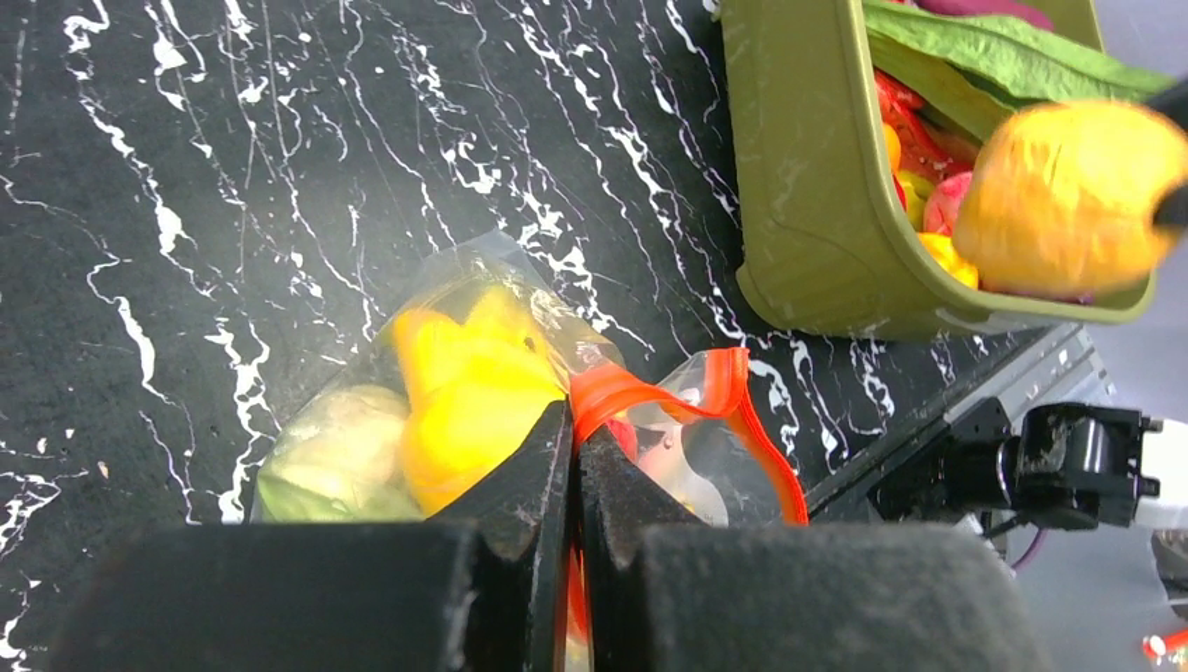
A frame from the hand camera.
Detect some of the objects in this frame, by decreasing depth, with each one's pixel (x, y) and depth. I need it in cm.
- red chili pepper: [921, 156], 50.4 cm
- red chili pepper: [890, 90], 48.4 cm
- pink round fruit: [940, 212], 45.9 cm
- green leafy vegetable: [972, 109], 45.7 cm
- green leafy vegetable: [1027, 62], 42.5 cm
- olive green bin: [831, 248], 38.8 cm

